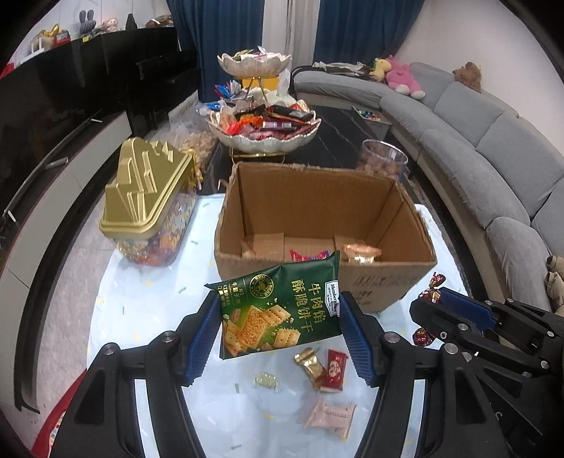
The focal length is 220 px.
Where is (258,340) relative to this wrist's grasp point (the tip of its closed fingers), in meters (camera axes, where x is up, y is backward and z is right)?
(-0.021, 0.019, -0.011)

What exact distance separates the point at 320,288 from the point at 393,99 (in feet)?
6.150

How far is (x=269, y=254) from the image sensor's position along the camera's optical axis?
0.349m

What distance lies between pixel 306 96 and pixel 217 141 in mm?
1392

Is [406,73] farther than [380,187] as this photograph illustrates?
Yes

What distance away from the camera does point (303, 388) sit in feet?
0.779

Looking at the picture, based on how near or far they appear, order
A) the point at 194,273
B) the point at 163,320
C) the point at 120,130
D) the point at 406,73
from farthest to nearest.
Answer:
the point at 406,73
the point at 120,130
the point at 194,273
the point at 163,320

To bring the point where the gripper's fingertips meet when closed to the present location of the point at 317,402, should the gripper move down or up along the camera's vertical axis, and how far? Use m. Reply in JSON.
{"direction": "down", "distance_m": 0.172}

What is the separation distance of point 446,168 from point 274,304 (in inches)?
46.19

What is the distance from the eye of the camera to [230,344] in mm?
110

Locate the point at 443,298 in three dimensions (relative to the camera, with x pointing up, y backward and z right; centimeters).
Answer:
(-4.3, -11.9, 11.9)

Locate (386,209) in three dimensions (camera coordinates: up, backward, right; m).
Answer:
(0.046, -0.308, 0.168)

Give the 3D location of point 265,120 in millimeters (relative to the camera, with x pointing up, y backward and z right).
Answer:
(273, -444, -32)

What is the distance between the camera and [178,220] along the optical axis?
0.354 m

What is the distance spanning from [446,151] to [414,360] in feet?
3.968

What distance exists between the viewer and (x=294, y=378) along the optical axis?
246 mm

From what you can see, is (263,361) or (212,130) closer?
(263,361)

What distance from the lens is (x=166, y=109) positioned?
1561 millimetres

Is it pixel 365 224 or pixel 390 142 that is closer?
pixel 365 224

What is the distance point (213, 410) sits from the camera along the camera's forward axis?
0.687 feet

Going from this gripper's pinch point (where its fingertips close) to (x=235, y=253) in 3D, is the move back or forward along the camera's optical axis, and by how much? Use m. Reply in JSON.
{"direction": "forward", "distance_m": 0.154}

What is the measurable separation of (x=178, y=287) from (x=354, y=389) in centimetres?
30.8

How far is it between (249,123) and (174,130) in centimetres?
17.6

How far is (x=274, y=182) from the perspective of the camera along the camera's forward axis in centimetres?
28.9

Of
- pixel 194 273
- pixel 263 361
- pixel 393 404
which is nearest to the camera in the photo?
pixel 393 404

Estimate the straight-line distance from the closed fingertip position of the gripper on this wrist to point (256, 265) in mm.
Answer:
60

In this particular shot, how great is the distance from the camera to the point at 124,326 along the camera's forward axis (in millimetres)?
264
